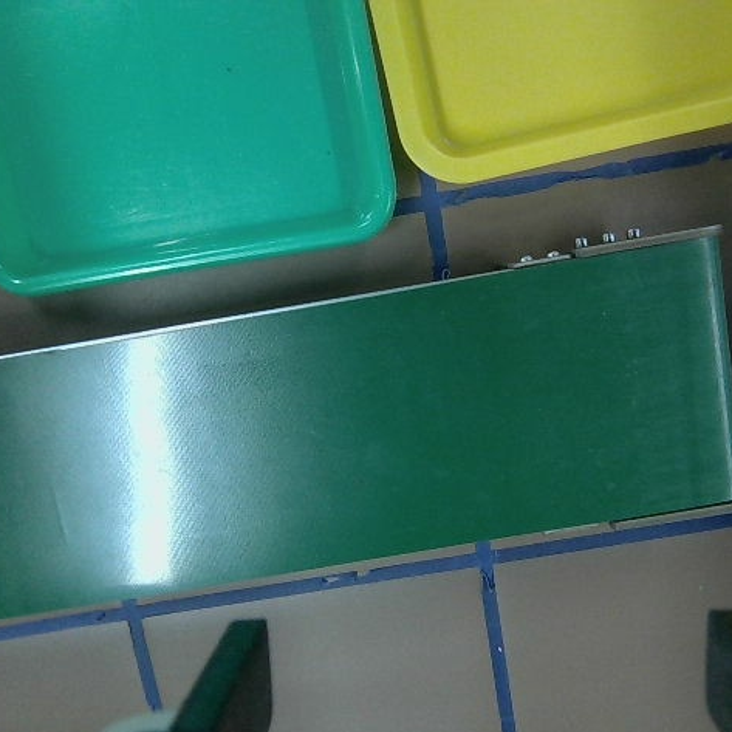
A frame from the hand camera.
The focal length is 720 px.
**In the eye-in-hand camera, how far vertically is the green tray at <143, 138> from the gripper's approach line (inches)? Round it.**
Up 7 inches

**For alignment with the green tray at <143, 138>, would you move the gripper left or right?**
Left

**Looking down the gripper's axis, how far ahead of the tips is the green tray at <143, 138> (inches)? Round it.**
12 inches

